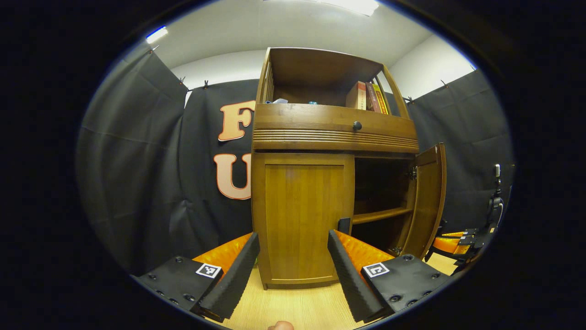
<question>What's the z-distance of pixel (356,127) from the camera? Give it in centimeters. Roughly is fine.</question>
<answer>~37 centimeters</answer>
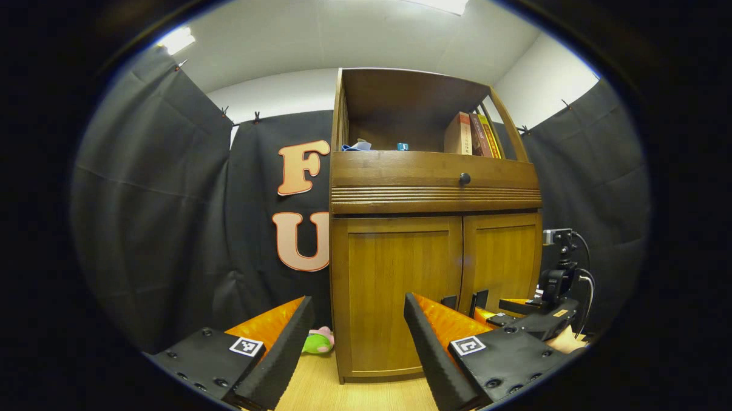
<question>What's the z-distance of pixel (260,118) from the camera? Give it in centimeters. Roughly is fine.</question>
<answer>~106 centimeters</answer>
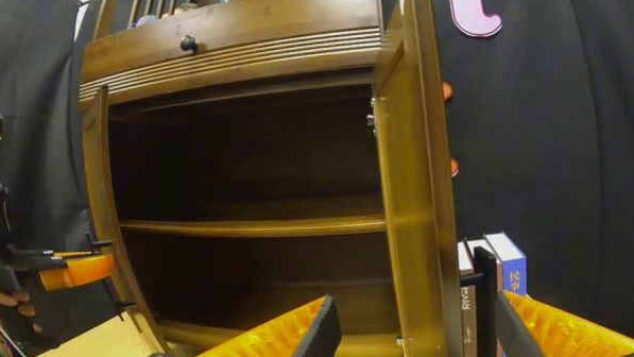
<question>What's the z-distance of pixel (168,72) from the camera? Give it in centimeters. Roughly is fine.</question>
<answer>~48 centimeters</answer>
